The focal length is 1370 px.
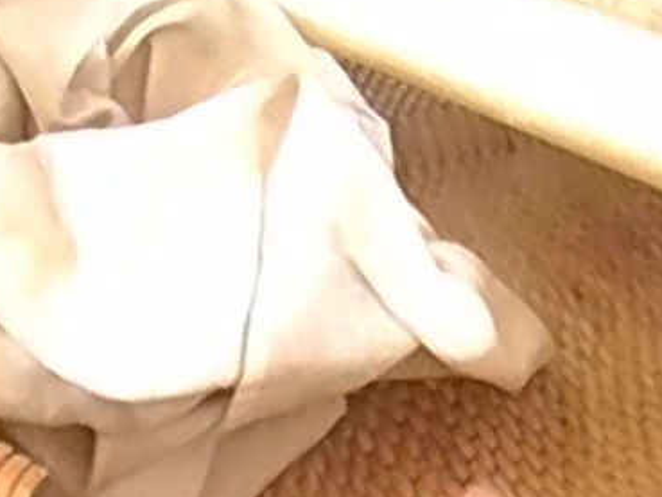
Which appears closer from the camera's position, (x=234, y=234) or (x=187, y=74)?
(x=234, y=234)

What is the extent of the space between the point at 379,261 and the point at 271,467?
0.086 metres

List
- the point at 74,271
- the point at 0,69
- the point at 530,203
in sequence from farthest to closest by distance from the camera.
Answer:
the point at 530,203 > the point at 0,69 > the point at 74,271

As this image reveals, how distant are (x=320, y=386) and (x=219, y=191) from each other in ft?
0.243

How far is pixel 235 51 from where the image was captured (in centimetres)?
50.0

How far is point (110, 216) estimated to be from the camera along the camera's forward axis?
1.360ft

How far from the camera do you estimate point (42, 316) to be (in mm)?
408

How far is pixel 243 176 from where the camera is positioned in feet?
1.439

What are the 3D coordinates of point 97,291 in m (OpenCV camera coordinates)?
(-0.069, 0.012, 0.410)

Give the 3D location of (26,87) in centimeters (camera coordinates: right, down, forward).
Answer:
(-10.3, -5.4, 46.1)

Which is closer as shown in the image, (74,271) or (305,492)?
(74,271)

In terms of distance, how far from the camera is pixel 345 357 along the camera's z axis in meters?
0.451

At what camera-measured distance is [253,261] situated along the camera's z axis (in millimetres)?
435

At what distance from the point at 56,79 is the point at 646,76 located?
202mm

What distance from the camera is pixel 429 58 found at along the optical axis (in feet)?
1.636

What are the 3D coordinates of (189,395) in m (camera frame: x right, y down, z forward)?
(-0.044, 0.045, 0.433)

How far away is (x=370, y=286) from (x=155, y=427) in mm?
81

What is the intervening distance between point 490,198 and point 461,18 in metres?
0.093

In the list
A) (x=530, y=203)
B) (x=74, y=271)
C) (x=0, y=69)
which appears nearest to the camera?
(x=74, y=271)

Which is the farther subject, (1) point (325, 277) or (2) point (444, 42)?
(2) point (444, 42)

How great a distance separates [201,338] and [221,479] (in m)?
0.066

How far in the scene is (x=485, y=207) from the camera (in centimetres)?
56.1

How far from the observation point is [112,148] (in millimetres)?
420
